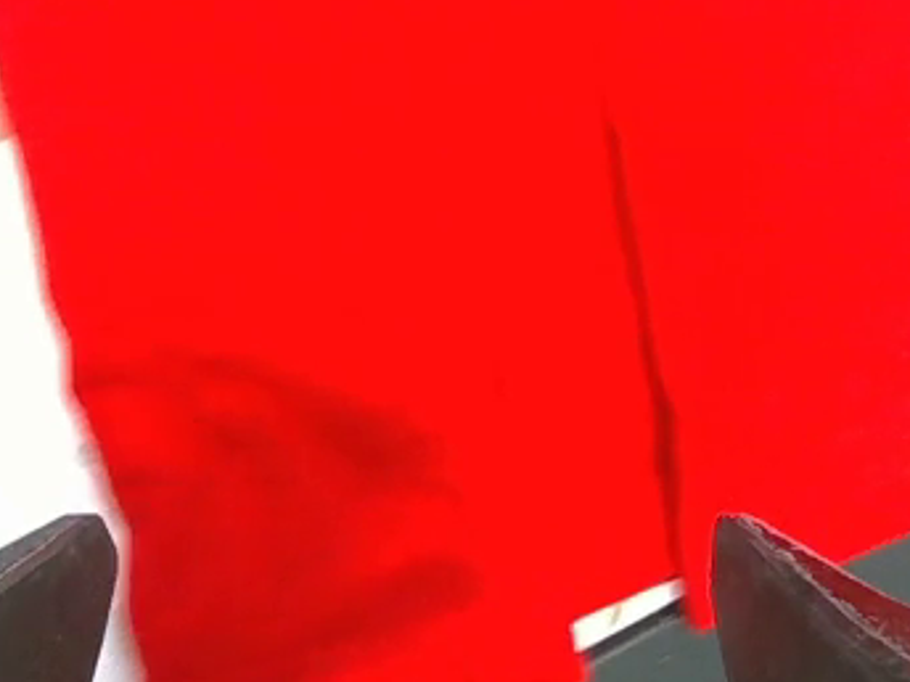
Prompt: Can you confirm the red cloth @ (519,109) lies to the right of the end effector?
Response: yes

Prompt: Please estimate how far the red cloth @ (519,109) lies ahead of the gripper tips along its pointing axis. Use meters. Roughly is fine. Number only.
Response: 0.09

